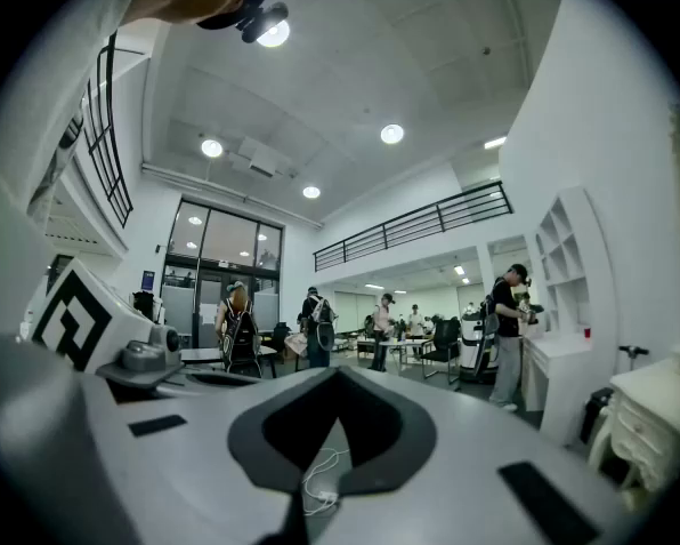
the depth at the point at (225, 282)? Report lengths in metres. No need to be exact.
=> Around 4.3 m
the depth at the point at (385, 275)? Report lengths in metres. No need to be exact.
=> Around 4.9 m
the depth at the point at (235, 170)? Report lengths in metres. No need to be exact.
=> Around 4.0 m
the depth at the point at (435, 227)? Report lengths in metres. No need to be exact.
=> Around 3.6 m
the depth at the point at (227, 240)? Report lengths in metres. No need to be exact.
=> Around 4.6 m
